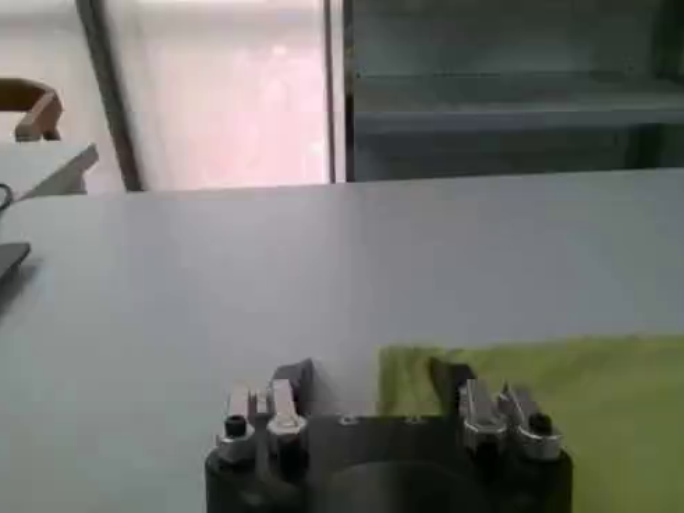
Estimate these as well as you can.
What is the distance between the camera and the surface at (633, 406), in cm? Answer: 20.6
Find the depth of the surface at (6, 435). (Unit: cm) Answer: 20.0
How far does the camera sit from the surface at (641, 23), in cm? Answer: 125.8
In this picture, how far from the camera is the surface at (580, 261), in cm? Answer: 32.0
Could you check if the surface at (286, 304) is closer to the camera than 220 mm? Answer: no
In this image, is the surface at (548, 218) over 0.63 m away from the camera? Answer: no
